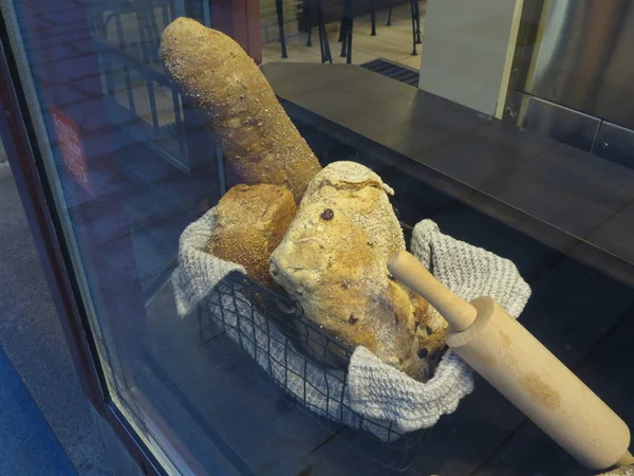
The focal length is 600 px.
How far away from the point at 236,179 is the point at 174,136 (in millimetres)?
100

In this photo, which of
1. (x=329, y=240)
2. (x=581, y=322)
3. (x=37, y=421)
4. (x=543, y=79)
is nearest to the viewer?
(x=329, y=240)

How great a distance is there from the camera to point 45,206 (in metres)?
0.69

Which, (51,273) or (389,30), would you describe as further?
(389,30)

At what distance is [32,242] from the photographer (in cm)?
159

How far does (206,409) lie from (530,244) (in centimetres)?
47

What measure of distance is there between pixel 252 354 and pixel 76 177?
0.29m

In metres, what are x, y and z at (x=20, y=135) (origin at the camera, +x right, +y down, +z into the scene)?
(-0.31, -0.11, 0.63)

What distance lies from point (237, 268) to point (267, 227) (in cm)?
7

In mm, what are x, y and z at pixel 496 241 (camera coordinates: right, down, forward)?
(245, 5, 813)

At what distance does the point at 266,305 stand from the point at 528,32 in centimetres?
62

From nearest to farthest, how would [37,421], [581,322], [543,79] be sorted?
[581,322], [543,79], [37,421]

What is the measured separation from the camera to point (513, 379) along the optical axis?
20.8 inches

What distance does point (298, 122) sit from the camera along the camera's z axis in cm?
100

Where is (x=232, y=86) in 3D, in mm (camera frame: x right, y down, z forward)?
(-101, -183, 718)

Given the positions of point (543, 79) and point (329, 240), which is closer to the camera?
point (329, 240)

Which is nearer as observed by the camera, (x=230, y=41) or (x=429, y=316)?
(x=429, y=316)

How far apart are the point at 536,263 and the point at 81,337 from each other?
2.07 ft

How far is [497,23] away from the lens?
39.9 inches

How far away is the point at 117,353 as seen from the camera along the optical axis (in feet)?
2.78

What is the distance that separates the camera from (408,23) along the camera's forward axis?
1.02 meters

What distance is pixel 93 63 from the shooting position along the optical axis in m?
0.65

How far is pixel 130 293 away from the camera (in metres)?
0.81
